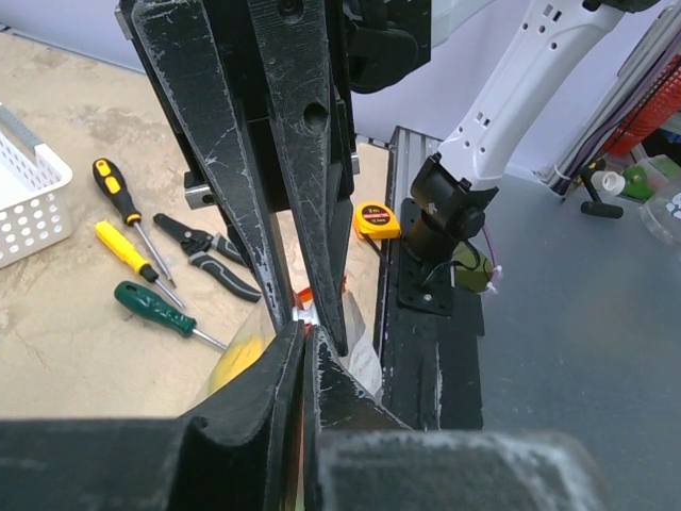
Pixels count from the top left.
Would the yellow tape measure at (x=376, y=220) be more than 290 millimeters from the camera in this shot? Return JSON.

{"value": true}

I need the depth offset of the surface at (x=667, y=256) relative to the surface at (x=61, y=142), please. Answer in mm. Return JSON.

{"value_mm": 190}

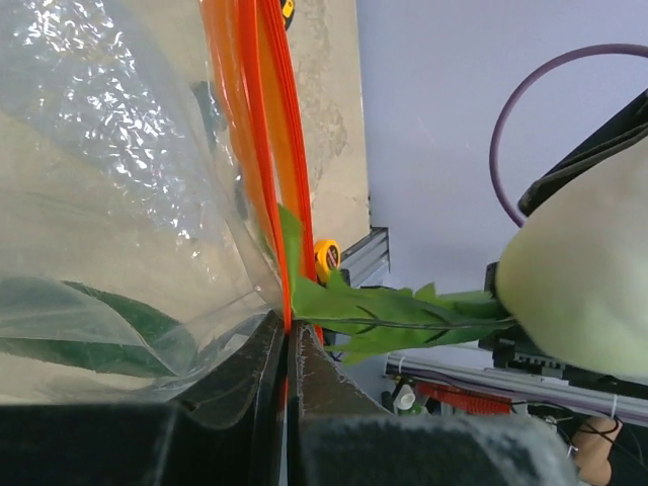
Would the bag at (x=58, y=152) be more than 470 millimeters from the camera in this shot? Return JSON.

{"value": false}

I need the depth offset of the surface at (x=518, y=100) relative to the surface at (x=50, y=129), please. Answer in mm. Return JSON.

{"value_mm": 445}

